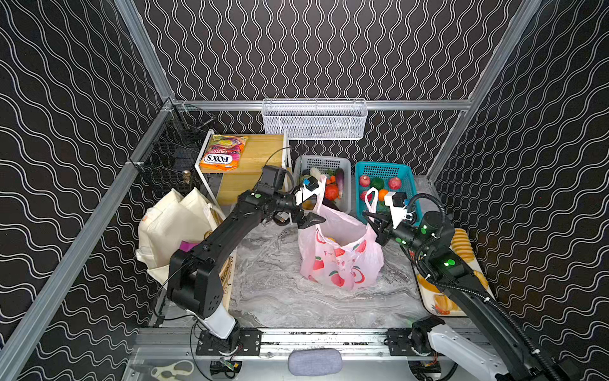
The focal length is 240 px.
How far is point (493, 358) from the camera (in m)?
0.51
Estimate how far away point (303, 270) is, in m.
0.85
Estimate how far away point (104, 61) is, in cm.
63.7
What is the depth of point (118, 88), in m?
0.69
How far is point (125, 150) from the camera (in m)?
0.72
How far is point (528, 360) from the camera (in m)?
0.40
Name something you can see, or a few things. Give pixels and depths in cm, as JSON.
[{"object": "white handled scissors", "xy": [170, 370], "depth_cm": 70.5}, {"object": "orange Fox's candy bag", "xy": [222, 152], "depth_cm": 79.5}, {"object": "grey foam pad", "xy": [312, 361], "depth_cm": 70.2}, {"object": "aluminium linear rail", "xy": [277, 343], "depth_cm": 77.0}]
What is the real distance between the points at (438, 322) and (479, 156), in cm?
64.2
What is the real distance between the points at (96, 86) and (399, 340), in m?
1.13
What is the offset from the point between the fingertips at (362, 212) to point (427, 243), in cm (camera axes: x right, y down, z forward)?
11.3, 6.6, -15.1
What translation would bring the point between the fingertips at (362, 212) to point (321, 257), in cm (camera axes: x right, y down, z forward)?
-11.4, 15.4, 8.8
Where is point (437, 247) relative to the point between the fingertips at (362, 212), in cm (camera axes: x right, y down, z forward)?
13.3, 7.2, -15.9
